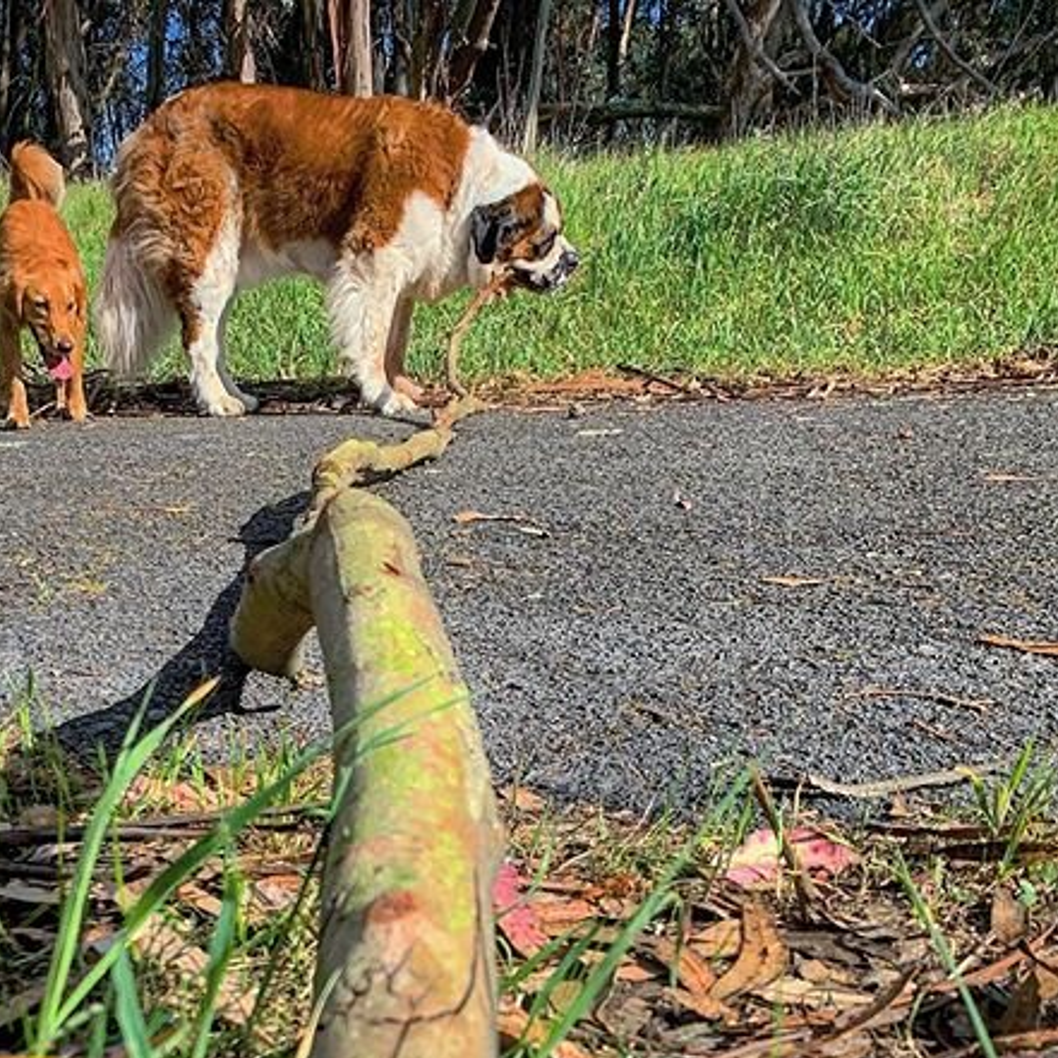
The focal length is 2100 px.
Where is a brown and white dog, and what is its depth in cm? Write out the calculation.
Pixel: (315, 224)
Opposite edges: (109, 243), (560, 209)
Size in the image = sqrt((560 - 109)^2 + (243 - 209)^2) = 452 px
Real size ≈ 102.2 cm
Depth = focal length * real size / size in the image = 2100 * 102.2 / 452 = 474.8 cm
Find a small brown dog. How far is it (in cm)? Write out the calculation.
Pixel: (37, 286)
Opposite edges: (27, 423), (29, 145)
Size in the image = sqrt((29 - 27)^2 + (423 - 145)^2) = 278 px
Real size ≈ 61.9 cm
Depth = focal length * real size / size in the image = 2100 * 61.9 / 278 = 467.6 cm
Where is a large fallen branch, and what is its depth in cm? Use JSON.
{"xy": [404, 1047], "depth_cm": 114.7}
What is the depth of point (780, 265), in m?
5.332
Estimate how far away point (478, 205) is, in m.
4.736
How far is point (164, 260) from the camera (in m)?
4.769
